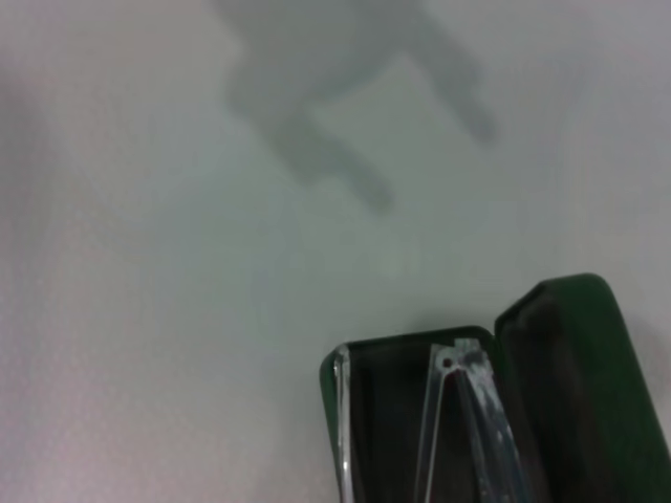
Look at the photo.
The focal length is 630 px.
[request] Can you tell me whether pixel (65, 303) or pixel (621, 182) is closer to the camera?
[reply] Pixel (65, 303), by the look of it.
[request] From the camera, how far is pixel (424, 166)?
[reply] About 26.4 cm.
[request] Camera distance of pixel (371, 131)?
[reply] Around 26.5 cm.
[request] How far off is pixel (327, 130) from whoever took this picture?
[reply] Approximately 26.1 cm.
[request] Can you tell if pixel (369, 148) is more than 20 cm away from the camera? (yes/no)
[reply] Yes.
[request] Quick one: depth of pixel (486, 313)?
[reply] About 24.6 cm from the camera.
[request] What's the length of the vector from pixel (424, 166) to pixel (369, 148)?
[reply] Looks like 2.4 cm.
